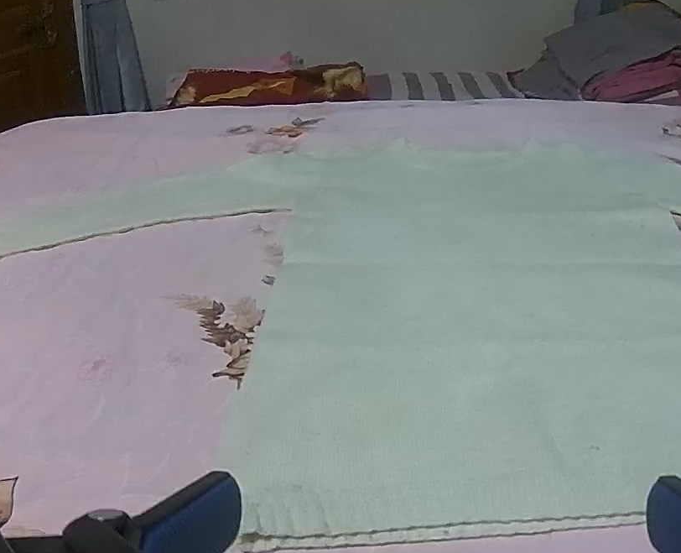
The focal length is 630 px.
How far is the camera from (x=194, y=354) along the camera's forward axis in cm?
36.8

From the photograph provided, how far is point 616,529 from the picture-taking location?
23.7cm

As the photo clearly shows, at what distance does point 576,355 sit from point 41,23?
2440 mm

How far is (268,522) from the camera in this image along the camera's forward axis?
0.851 ft

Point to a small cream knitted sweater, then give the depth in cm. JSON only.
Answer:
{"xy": [504, 333], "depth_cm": 37.3}

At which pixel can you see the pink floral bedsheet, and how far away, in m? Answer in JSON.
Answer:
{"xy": [43, 367], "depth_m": 0.365}

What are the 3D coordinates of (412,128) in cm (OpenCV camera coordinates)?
(8.9, -19.2, 78.8)

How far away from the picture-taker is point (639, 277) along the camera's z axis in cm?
42.6

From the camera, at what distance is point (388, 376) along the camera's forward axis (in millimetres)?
342

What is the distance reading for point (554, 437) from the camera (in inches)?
11.53

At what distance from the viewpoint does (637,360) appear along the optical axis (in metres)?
0.34

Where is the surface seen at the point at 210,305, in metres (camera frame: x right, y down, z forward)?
(-0.088, 0.019, 0.413)

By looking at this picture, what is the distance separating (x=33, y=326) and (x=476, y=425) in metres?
0.31

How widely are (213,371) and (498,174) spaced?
0.40 metres

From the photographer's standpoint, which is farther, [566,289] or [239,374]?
[566,289]

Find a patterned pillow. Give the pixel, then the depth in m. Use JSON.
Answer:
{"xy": [269, 86], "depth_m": 1.732}

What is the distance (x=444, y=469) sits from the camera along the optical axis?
27.9 centimetres

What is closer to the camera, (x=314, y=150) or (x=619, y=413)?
(x=619, y=413)

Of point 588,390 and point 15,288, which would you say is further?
point 15,288

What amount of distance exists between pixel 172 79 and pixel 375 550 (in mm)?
2239
